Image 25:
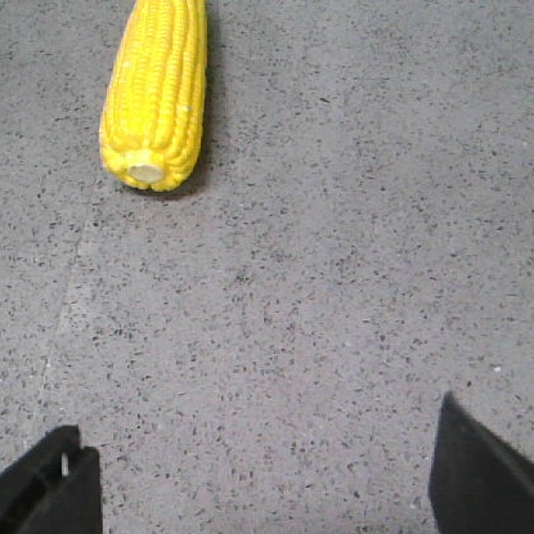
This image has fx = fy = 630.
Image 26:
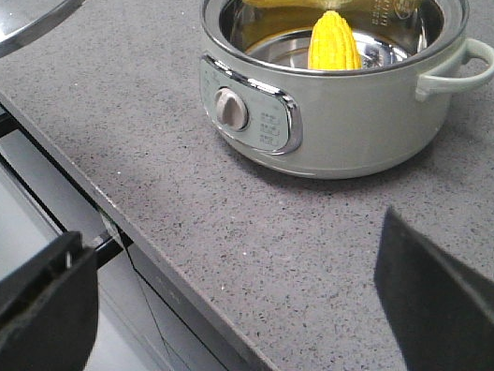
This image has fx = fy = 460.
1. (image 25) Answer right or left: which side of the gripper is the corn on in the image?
left
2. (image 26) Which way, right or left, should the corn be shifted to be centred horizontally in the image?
left
